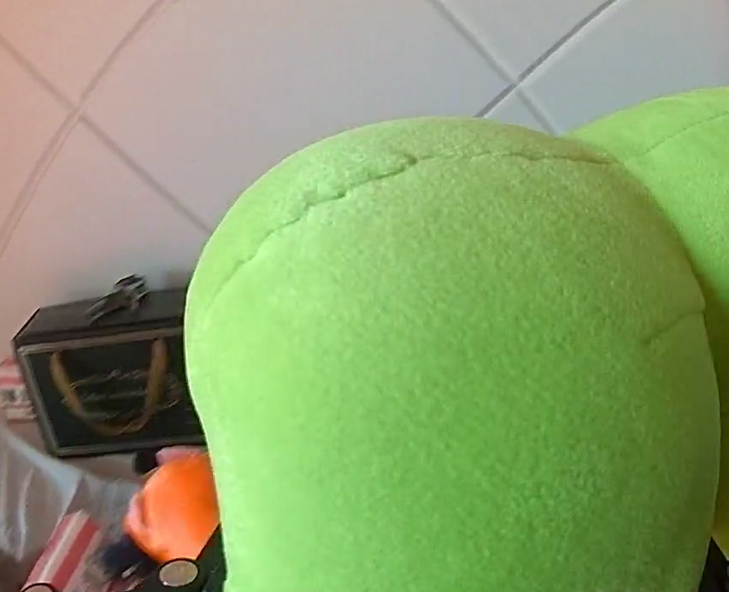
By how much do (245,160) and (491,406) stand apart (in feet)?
2.105

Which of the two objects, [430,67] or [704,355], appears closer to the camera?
[704,355]

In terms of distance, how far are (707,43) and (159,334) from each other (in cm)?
87.9

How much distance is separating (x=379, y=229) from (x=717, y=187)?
0.062 metres

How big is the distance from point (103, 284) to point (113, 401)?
183mm

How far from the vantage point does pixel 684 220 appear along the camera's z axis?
0.078 m

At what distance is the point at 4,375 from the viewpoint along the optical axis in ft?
2.156

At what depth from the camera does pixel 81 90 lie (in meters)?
0.588

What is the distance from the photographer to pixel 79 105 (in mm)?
594

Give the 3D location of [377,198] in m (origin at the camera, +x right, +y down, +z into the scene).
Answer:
(0.002, -0.013, 0.071)

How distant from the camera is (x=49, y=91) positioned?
0.581 metres

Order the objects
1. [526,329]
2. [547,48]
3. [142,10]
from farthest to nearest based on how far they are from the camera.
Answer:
[547,48]
[142,10]
[526,329]

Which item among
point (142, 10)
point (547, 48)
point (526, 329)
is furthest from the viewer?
point (547, 48)

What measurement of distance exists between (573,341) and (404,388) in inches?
0.87

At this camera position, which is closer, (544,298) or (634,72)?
(544,298)

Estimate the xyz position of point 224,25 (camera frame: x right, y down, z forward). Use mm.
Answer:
(-188, -339, 584)

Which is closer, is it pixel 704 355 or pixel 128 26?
pixel 704 355

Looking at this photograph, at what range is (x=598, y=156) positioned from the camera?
85 mm

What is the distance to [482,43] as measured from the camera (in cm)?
62.0

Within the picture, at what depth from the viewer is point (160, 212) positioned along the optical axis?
0.659 metres

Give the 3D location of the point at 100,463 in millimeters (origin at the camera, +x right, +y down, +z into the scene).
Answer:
(-348, 203, 591)

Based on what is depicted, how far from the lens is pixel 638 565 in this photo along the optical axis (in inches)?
2.22
